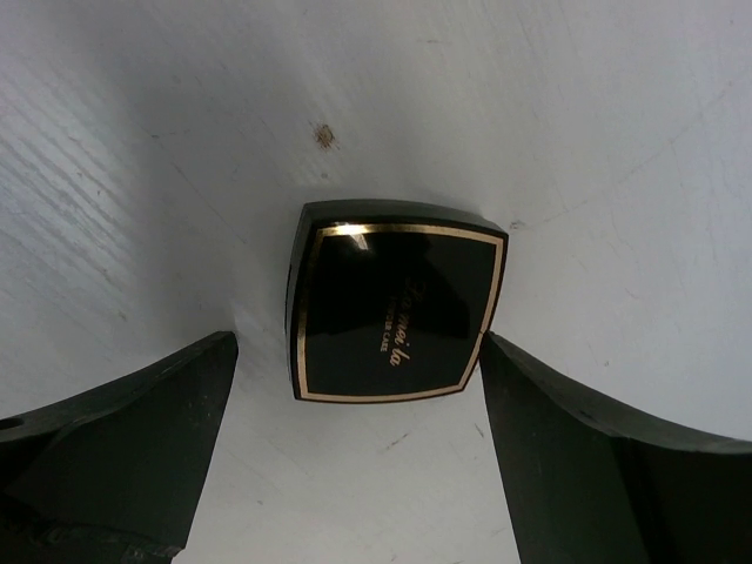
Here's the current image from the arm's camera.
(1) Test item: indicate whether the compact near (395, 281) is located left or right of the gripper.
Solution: I'd say right.
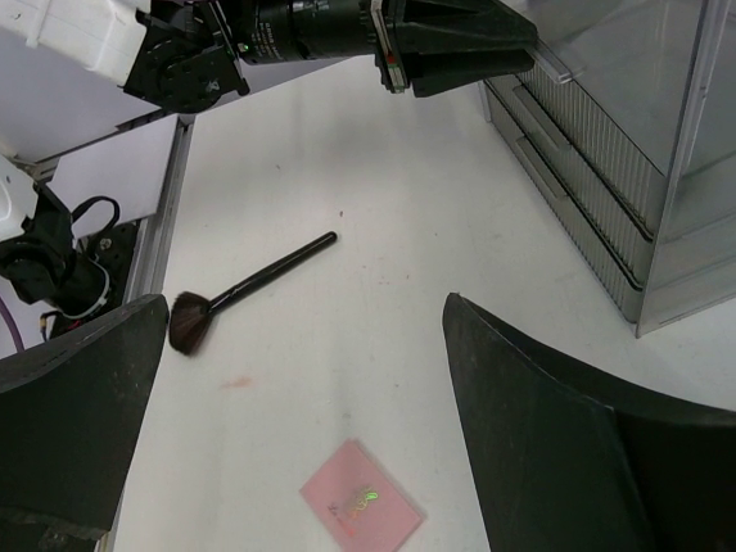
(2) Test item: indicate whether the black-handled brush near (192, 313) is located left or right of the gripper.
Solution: I'd say left.
